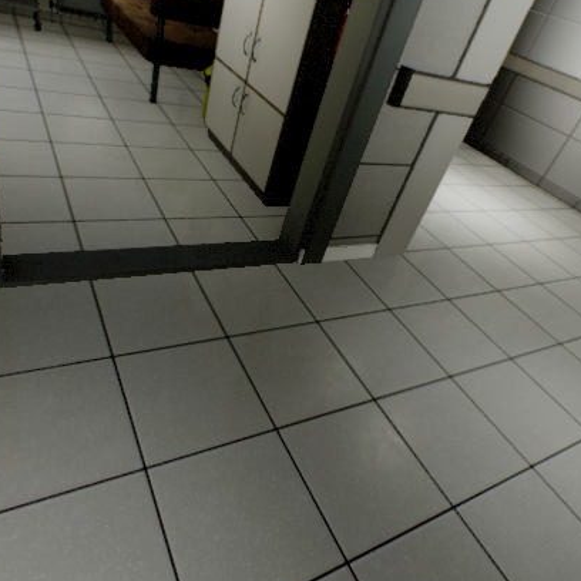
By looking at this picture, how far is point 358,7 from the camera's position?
201cm

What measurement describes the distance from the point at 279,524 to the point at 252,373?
0.62 meters

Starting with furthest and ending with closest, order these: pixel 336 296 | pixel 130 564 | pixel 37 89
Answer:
pixel 37 89, pixel 336 296, pixel 130 564

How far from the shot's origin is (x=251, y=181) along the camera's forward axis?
3.29m

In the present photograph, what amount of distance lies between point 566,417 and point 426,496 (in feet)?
3.38

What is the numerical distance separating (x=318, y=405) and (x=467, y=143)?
17.5 ft

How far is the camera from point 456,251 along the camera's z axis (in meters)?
3.44

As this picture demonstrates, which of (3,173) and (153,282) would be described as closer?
(153,282)

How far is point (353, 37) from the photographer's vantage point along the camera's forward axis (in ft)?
6.74

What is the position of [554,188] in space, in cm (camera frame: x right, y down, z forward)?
(300, -117, 524)

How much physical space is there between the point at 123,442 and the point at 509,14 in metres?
2.59

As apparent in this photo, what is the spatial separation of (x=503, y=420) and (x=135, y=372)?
5.44 feet

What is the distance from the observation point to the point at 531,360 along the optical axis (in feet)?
8.52

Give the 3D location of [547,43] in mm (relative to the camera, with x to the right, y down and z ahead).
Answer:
(2893, -2794, 5124)

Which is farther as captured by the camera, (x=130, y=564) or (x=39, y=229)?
(x=39, y=229)

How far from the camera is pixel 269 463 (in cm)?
165

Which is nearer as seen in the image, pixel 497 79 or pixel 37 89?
pixel 37 89

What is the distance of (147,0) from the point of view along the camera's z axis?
511 cm

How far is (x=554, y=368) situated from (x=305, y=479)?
5.70 ft

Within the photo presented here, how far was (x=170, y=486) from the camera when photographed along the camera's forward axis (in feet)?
4.87

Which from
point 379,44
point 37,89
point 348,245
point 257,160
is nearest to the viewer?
point 379,44

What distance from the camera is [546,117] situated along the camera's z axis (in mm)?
5233

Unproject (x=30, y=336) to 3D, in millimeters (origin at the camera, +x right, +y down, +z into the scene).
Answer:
(-1025, 179, 1775)
